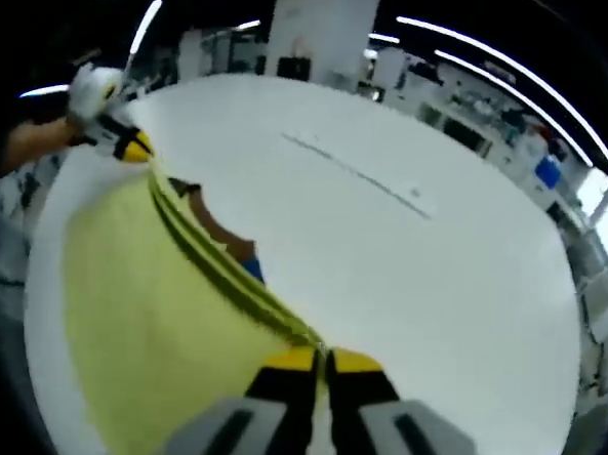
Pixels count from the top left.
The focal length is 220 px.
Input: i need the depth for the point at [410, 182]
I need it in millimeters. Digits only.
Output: 301
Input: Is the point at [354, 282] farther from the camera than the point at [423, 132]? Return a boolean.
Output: False
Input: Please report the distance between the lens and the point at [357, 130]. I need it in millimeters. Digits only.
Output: 440
